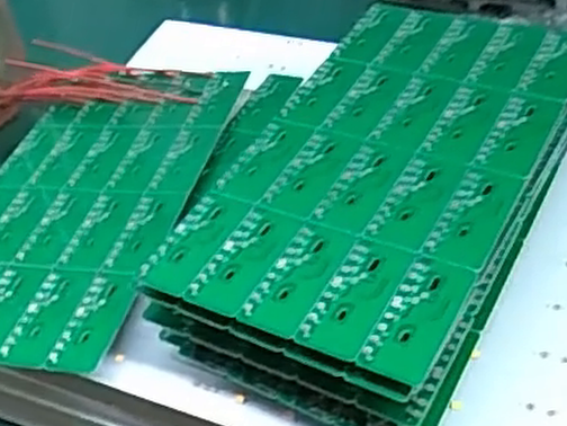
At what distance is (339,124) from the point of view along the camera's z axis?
0.333m

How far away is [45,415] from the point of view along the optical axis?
32.0 cm

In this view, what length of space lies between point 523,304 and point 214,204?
0.377 feet

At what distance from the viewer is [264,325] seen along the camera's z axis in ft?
0.856

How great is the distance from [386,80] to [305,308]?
0.126 m

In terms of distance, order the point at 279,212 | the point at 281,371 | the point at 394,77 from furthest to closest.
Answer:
the point at 394,77 → the point at 279,212 → the point at 281,371

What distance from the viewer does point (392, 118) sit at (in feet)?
1.087

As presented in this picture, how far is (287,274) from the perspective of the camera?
0.274 m

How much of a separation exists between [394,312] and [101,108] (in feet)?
0.706

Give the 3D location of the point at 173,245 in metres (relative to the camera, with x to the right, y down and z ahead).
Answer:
(-0.038, 0.011, 0.290)

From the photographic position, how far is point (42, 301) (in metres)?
0.314

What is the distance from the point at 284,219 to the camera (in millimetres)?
294

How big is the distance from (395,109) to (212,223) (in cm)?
8.9

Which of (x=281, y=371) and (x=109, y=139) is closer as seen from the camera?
(x=281, y=371)

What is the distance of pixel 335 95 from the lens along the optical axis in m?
0.346

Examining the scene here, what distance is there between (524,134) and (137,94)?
0.636 ft

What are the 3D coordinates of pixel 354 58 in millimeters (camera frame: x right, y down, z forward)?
(30, -66, 365)

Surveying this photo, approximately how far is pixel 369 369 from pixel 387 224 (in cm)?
5.9

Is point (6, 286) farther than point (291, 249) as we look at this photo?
Yes

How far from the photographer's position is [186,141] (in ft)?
1.261

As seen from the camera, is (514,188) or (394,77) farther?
(394,77)

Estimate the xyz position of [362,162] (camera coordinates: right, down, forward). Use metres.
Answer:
(0.029, -0.018, 0.313)

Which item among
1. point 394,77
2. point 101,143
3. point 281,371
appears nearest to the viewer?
point 281,371
